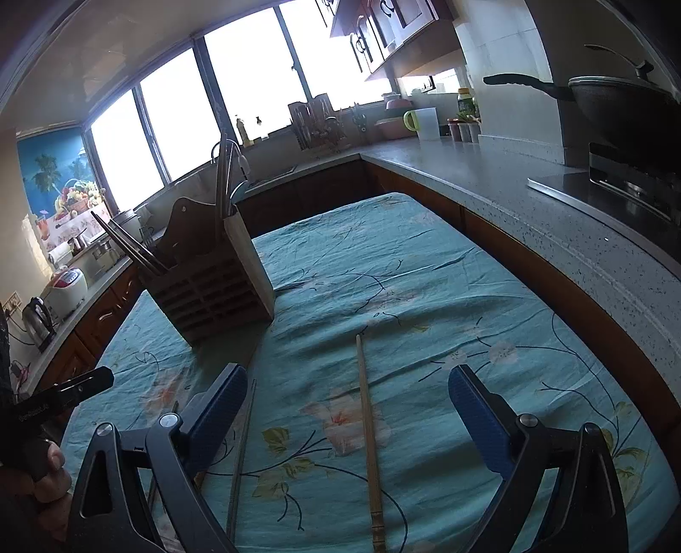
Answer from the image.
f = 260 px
### Find the depth of the point at 515,149. (Unit: meters) Tell me briefly.
Approximately 0.514 meters.

### Which is the more faraway one, the point at 268,209 or the point at 462,178? Tell me briefly.
Probably the point at 268,209.

### Give an estimate of the distance between the point at 268,209 and the point at 438,325. (Unit: meters) Tell me briefly.
Estimated: 1.202 meters.

### What depth would a depth sensor at the camera report for the point at 208,344 (meters)? Tell me briefly.
Roughly 0.313 meters from the viewpoint.

